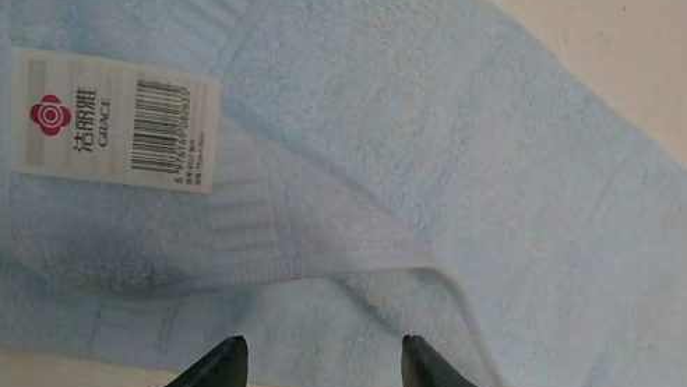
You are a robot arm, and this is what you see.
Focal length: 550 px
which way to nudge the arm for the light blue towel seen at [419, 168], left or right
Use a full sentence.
To grasp the light blue towel seen at [419, 168], the jaws have to slide right.
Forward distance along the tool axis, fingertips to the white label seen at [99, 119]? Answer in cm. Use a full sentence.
For the fingertips to be even with the white label seen at [99, 119], the arm must advance 4.5 cm.
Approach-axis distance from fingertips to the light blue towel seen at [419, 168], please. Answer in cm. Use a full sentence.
Ignoring sideways offset, the light blue towel seen at [419, 168] is ahead of the fingertips along the gripper's axis by 8.8 cm.
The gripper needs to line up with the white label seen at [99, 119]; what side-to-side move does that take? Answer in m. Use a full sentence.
Centering the tool tip on the white label seen at [99, 119] calls for a sideways translation of 0.061 m to the left.
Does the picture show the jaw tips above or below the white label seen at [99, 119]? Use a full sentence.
The jaw tips appear below the white label seen at [99, 119] in the picture.
